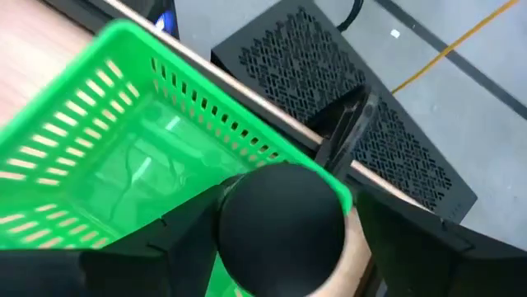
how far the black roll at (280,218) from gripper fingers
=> ~2.5 centimetres
